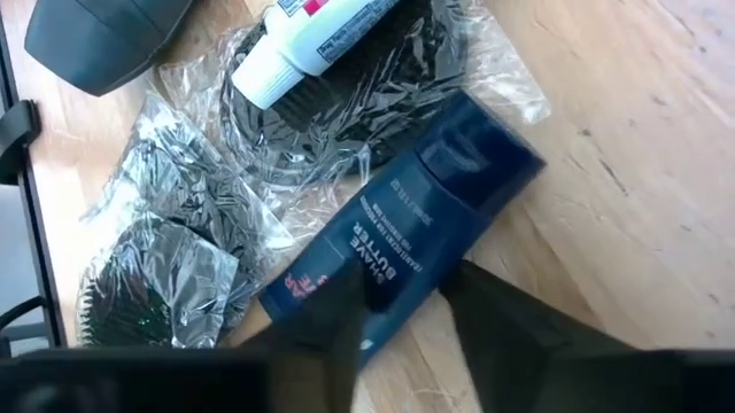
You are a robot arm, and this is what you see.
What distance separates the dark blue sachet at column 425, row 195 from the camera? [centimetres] 8.9 cm
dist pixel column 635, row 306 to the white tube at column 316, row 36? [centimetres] 11.0 cm
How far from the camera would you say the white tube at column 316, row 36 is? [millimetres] 107 mm
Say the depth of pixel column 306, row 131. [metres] 0.117 m
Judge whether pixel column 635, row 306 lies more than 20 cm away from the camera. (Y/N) N
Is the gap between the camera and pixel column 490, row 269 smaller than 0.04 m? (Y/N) N
